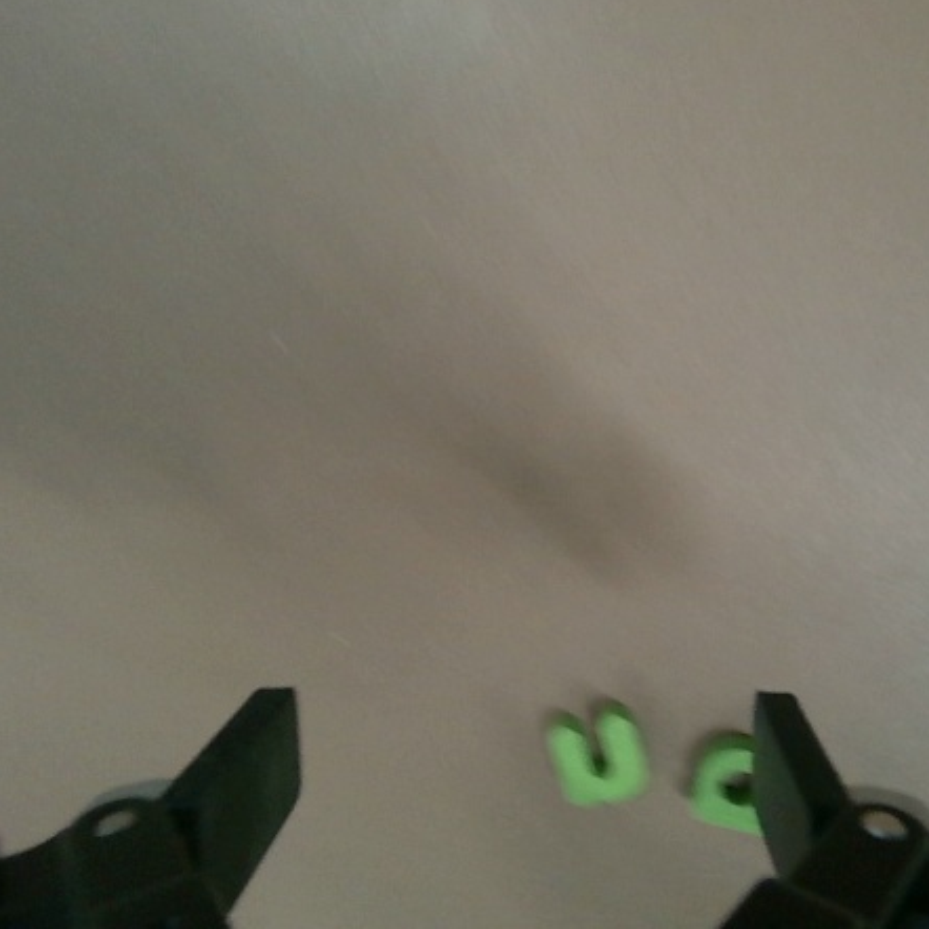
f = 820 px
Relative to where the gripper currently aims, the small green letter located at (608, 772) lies 19 mm to the right and 37 mm down.
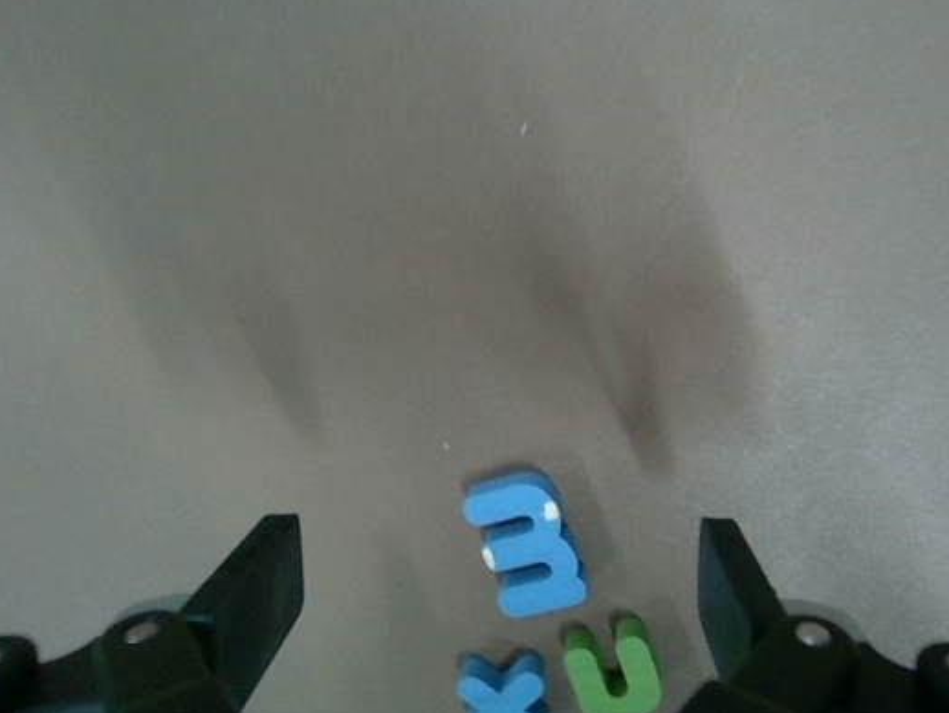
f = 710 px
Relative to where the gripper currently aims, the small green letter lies 32 mm to the right and 48 mm down.
